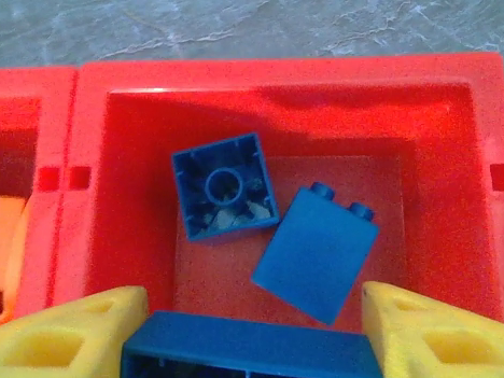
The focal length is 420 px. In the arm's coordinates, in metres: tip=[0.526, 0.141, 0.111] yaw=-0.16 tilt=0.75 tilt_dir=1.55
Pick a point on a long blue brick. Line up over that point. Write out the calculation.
Long blue brick: at (251, 360)
Going straight down, the gripper lands at: (254, 305)
Gap right in the picture ≈ 0.002 m
Gap up in the picture ≈ -0.008 m
Picture right, in the arm's axes = (cos(yaw), sin(yaw)) = (cos(-0.16), sin(-0.16)) = (0.987, -0.159)
Picture up, in the arm's axes = (-sin(yaw), cos(yaw)) = (0.159, 0.987)
Move = gap right * picture right + gap up * picture up = 0.002 * (0.987, -0.159) + (-0.008) * (0.159, 0.987) = (0.001, -0.008) m
Goal = tip + move = (0.526, 0.141) + (0.001, -0.008) = (0.527, 0.133) m
Length of the move = sqrt(0.001^2 + (-0.008)^2) = 0.008 m
Lined up already (within 0.02 m)? 0.008 < 0.02, so yes
